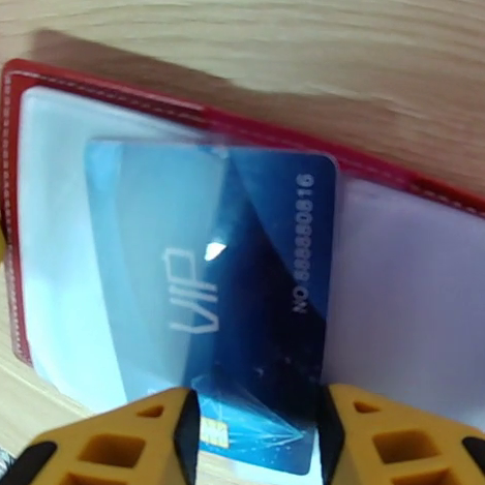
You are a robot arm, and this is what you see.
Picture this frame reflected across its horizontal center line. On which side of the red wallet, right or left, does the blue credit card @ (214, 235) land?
left
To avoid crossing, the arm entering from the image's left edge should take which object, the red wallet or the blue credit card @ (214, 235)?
the blue credit card
